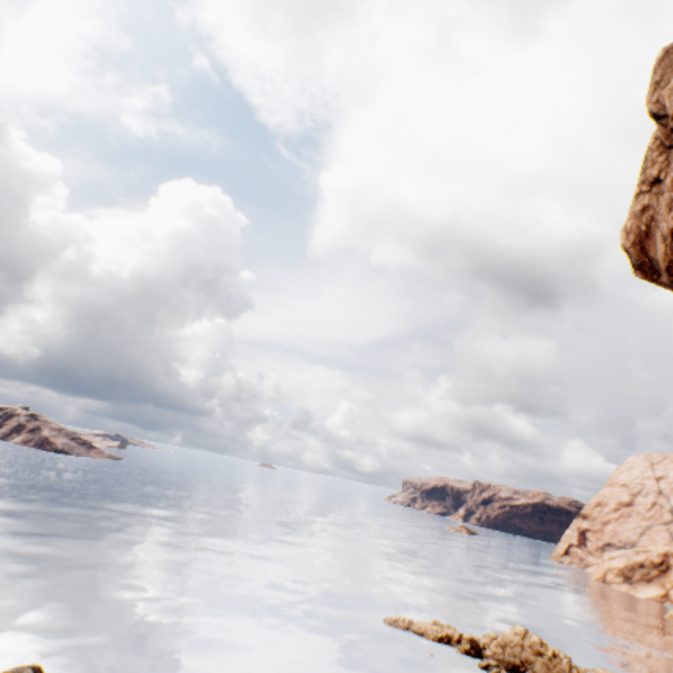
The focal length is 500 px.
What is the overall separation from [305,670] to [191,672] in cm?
643

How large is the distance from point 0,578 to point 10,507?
25.3m

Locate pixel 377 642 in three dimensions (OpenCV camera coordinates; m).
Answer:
(2.59, 20.62, 33.97)

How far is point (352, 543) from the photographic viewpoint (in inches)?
2999

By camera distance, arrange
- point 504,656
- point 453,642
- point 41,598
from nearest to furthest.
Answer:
1. point 41,598
2. point 504,656
3. point 453,642

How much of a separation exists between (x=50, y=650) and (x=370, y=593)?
30.5 m

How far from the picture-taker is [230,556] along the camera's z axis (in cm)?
5050

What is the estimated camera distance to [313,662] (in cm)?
2819

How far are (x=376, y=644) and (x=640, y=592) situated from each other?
7016 cm

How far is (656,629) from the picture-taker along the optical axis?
5839 centimetres

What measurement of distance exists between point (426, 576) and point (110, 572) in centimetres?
3896

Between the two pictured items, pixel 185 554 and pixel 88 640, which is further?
pixel 185 554

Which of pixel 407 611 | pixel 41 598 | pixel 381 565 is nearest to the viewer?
pixel 41 598

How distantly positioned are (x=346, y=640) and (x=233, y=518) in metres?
48.1

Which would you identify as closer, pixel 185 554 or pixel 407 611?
pixel 407 611

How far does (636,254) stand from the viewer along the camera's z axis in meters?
25.3

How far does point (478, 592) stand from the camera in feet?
193

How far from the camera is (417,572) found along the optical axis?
63.6 m

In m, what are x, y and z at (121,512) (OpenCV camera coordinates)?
(-27.81, 22.58, 62.37)

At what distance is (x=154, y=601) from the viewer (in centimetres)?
3234

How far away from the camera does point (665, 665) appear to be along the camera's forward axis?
43725mm

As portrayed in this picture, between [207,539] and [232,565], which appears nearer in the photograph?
[232,565]

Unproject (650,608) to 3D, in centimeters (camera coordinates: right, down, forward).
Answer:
(4356, 3820, 7337)
